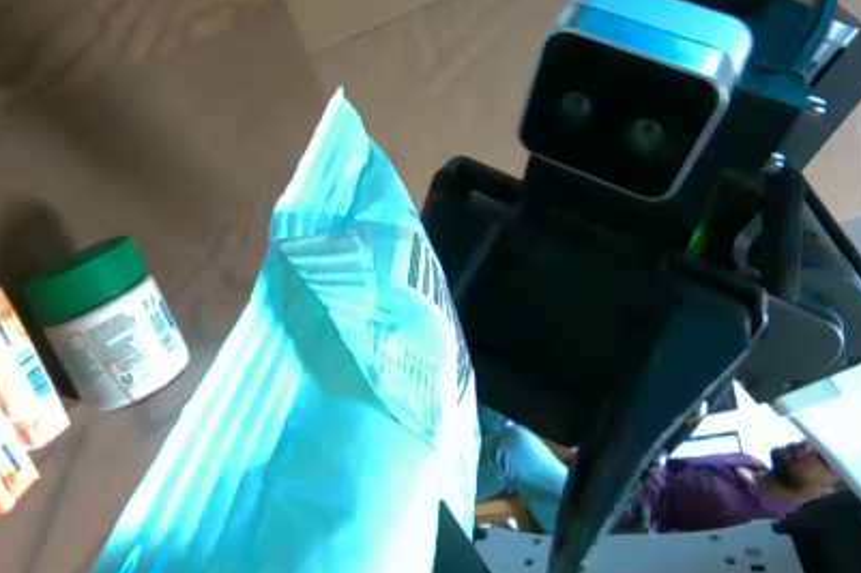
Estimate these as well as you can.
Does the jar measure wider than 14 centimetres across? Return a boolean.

false

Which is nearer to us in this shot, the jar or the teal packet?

the teal packet

